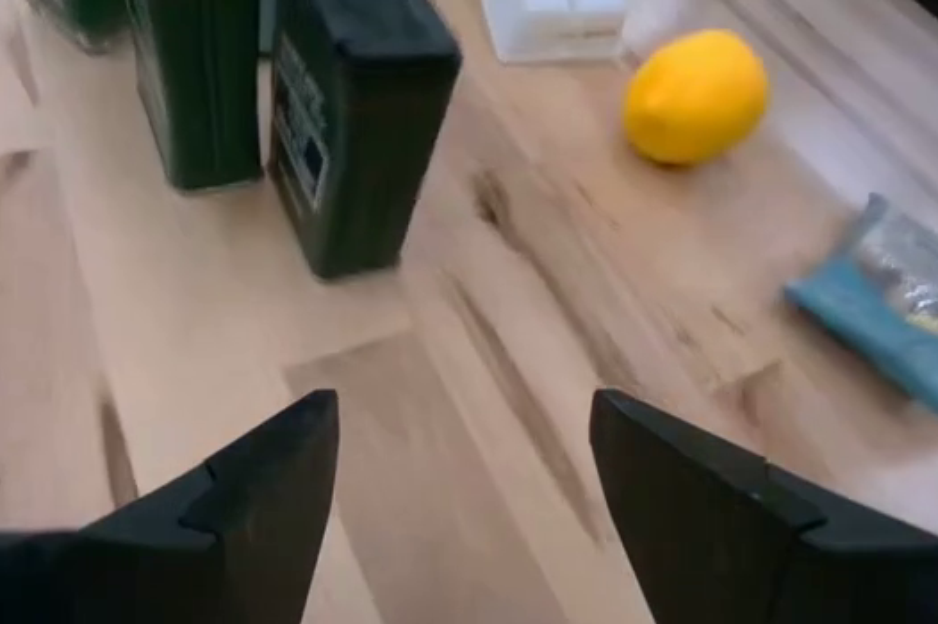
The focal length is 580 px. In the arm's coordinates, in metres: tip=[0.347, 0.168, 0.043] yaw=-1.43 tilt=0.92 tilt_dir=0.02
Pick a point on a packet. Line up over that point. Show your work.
Packet: at (897, 295)
Where the gripper would land: (423, 494)
Error right in the image ≈ 0.178 m
Error up in the image ≈ 0.079 m
Image right, in the arm's axes = (cos(yaw), sin(yaw)) = (cos(-1.43), sin(-1.43)) = (0.140, -0.990)
Image up, in the arm's axes = (-sin(yaw), cos(yaw)) = (0.990, 0.140)
Move = error right × image right + error up × image up = 0.178 × (0.140, -0.990) + 0.079 × (0.990, 0.140) = (0.103, -0.165) m
Target = tip + move = (0.347, 0.168) + (0.103, -0.165) = (0.450, 0.003) m
Distance to move = √(0.103² + (-0.165)²) = 0.195 m
Already lined up (within 0.02 m)? 0.195 ≥ 0.02, so no
